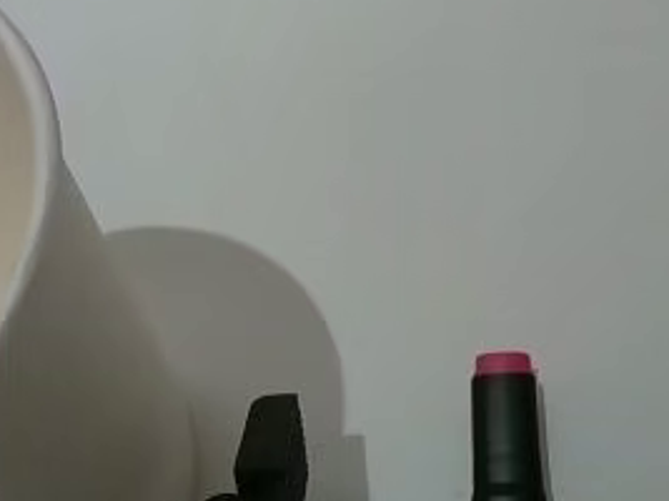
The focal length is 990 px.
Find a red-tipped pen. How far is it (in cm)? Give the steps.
Position in the image: (502, 424)
Opposite edges: (472, 486), (547, 482)
Span in pixels = √((547 − 472)² + (486 − 482)²) = 75 px
Actual span ≈ 1.5 cm
Distance from the camera = focal length × actual span / span in pixels = 990 × 1.5 / 75 = 19.8 cm
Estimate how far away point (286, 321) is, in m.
0.233
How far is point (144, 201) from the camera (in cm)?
25.1
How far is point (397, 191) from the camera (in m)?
0.251
